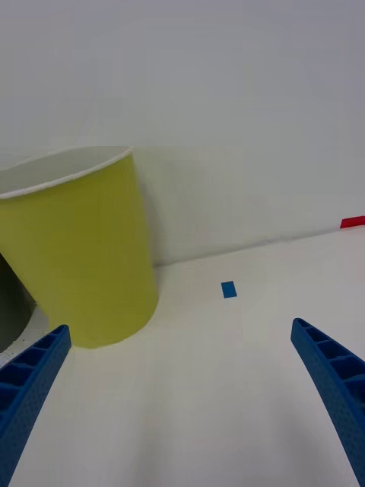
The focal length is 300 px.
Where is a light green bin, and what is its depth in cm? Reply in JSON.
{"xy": [80, 248], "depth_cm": 32.1}
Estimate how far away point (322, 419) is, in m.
0.266
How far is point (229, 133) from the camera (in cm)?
45.0
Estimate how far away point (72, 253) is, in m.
0.320
